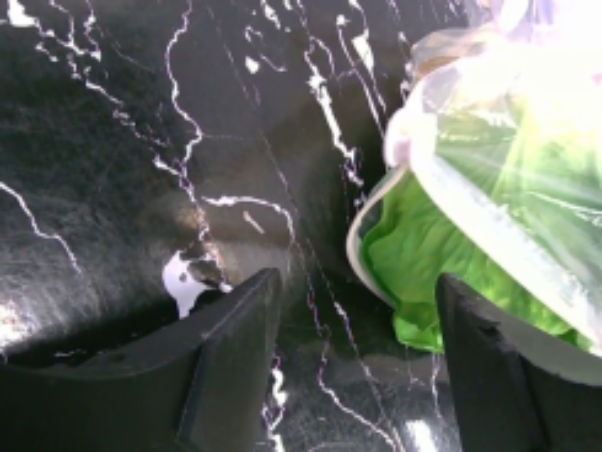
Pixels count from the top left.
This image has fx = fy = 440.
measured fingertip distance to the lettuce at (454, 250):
4.9cm.
